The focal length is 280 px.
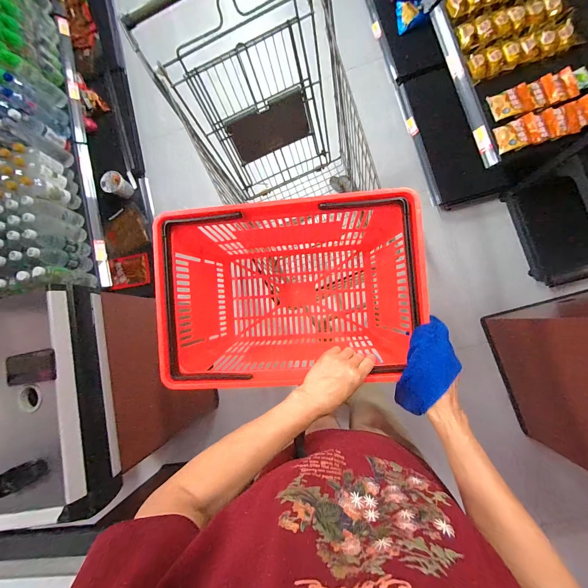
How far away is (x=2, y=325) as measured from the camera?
109.0 centimetres

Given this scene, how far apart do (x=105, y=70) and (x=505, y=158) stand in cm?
201.5

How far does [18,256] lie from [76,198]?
0.361m

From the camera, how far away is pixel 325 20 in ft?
2.348

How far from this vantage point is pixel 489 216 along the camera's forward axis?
1.221 meters

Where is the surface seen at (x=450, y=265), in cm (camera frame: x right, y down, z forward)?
(75.2, -13.6, 133.0)

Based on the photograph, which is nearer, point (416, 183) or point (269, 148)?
point (269, 148)

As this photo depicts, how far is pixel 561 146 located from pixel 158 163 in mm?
1963

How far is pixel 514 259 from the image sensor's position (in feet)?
3.941

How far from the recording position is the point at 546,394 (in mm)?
989

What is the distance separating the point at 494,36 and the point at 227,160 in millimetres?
966

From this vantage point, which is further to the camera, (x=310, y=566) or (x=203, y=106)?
(x=203, y=106)

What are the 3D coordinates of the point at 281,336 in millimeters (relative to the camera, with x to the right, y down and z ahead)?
(-33, 111, 730)

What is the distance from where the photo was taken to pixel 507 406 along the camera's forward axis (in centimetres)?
118.0

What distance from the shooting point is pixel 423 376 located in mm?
437

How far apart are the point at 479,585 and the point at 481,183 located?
4.618ft

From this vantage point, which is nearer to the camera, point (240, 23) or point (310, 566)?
point (310, 566)

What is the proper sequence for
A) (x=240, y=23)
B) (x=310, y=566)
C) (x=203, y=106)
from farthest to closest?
(x=203, y=106)
(x=240, y=23)
(x=310, y=566)

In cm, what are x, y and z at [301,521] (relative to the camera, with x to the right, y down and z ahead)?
(0.7, 21.7, 26.2)

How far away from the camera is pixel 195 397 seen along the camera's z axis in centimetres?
125.3

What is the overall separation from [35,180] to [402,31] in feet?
5.419

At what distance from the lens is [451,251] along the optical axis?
132.2 centimetres

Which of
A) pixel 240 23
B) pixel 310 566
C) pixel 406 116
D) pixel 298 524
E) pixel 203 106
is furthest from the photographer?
pixel 406 116
